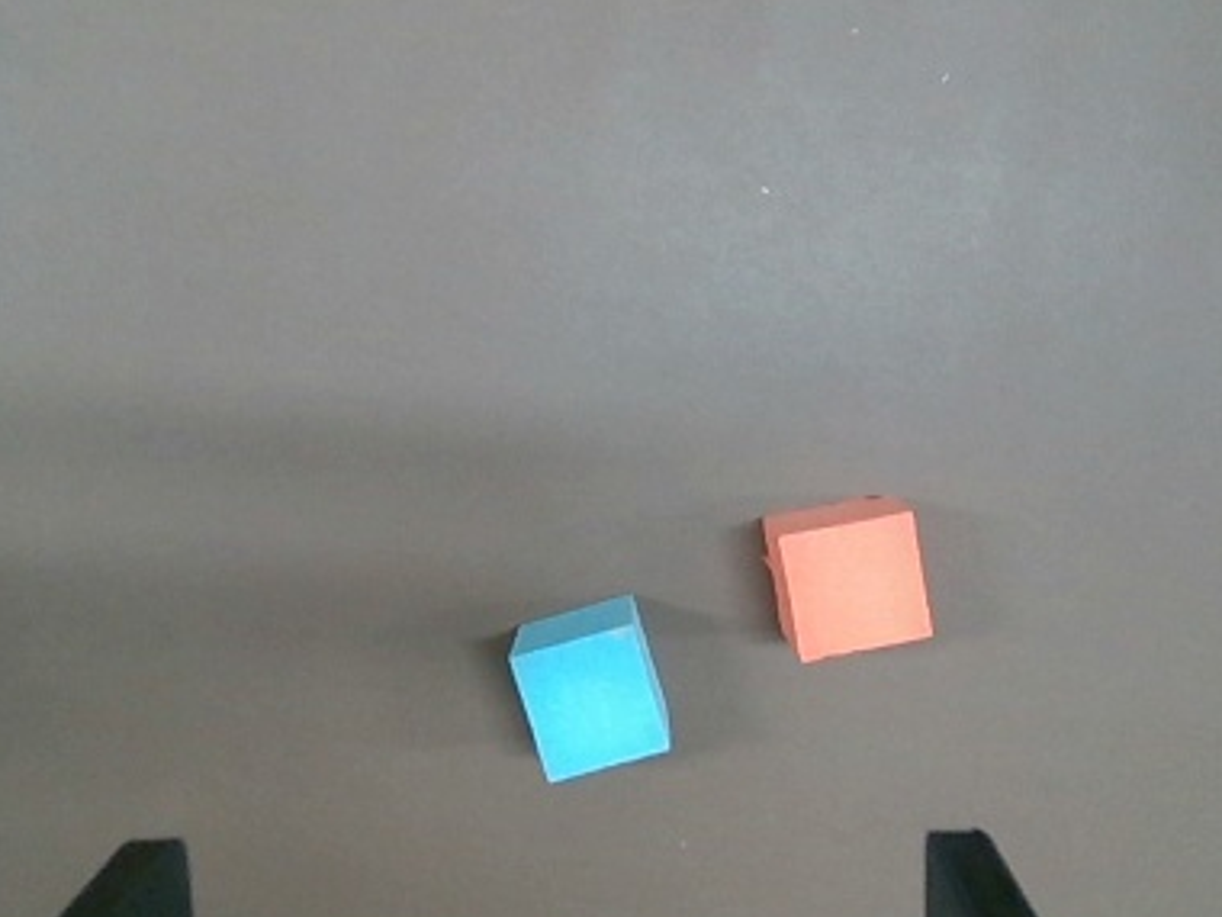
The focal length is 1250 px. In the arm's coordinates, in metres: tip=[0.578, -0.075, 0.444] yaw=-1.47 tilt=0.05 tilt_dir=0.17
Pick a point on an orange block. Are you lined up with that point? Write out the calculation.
Orange block: at (847, 561)
Going straight down, the gripper lands at: (617, 462)
Offset right in the image ≈ 0.104 m
Offset up in the image ≈ -0.039 m
Image right, in the arm's axes = (cos(yaw), sin(yaw)) = (cos(-1.47), sin(-1.47)) = (0.101, -0.995)
Image up, in the arm's axes = (-sin(yaw), cos(yaw)) = (0.995, 0.101)
Move = offset right · image right + offset up · image up = 0.104 · (0.101, -0.995) + (-0.039) · (0.995, 0.101) = (-0.028, -0.107) m
Goal = tip + move = (0.578, -0.075) + (-0.028, -0.107) = (0.550, -0.182) m
Length of the move = √((-0.028)² + (-0.107)²) = 0.111 m
Lined up (within 0.02 m)? 0.111 ≥ 0.02, so no
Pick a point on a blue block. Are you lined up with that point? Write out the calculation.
Blue block: at (583, 667)
Going straight down, the gripper lands at: (617, 462)
Offset right in the image ≈ -0.015 m
Offset up in the image ≈ -0.087 m
Image right, in the arm's axes = (cos(yaw), sin(yaw)) = (cos(-1.47), sin(-1.47)) = (0.101, -0.995)
Image up, in the arm's axes = (-sin(yaw), cos(yaw)) = (0.995, 0.101)
Move = offset right · image right + offset up · image up = -0.015 · (0.101, -0.995) + (-0.087) · (0.995, 0.101) = (-0.088, 0.006) m
Goal = tip + move = (0.578, -0.075) + (-0.088, 0.006) = (0.490, -0.069) m
Length of the move = √((-0.088)² + 0.006²) = 0.088 m
Lined up (within 0.02 m)? 0.088 ≥ 0.02, so no
